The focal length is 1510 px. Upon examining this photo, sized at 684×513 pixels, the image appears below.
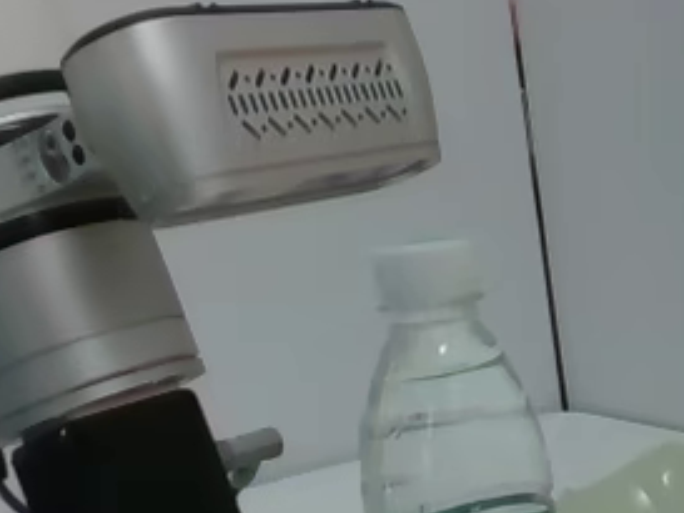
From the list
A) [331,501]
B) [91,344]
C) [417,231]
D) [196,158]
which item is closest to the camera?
[196,158]

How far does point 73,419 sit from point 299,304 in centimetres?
62.4

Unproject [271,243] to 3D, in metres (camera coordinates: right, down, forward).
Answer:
(-0.044, -0.008, 0.977)

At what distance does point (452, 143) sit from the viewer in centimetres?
102.5

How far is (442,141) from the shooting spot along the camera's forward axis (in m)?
1.022

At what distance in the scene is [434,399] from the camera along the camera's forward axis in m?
0.457

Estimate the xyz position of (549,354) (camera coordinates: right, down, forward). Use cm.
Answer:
(14.5, 6.8, 105.8)

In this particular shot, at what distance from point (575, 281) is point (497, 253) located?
0.057 meters

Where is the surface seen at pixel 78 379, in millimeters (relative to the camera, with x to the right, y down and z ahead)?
(-61, 29, 365)

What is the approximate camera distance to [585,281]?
101.6cm

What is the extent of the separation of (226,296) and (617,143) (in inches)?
10.41

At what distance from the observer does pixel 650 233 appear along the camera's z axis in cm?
93.7

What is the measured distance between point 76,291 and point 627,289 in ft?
2.125

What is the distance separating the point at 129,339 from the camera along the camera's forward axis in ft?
1.223

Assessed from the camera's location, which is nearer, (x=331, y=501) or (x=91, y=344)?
(x=91, y=344)

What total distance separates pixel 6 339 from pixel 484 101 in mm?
698

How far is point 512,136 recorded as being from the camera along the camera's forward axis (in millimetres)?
1043

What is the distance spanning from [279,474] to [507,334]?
0.188 m

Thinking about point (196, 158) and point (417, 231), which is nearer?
point (196, 158)

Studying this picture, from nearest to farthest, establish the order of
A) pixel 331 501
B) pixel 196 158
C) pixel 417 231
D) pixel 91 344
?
pixel 196 158
pixel 91 344
pixel 331 501
pixel 417 231

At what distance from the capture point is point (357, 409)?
39.44 inches

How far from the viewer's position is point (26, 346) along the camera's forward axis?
36.8 cm
